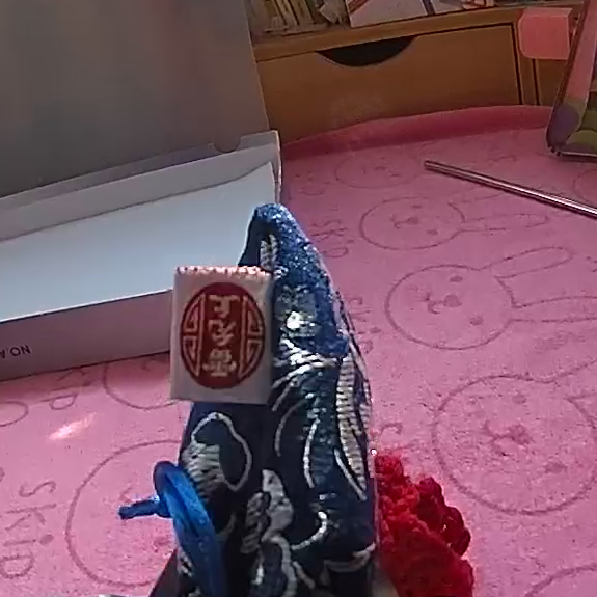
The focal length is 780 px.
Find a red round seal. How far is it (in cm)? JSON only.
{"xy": [217, 335], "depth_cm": 10.7}
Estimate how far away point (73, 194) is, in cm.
56.0
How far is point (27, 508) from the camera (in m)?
0.298
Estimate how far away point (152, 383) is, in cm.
35.6
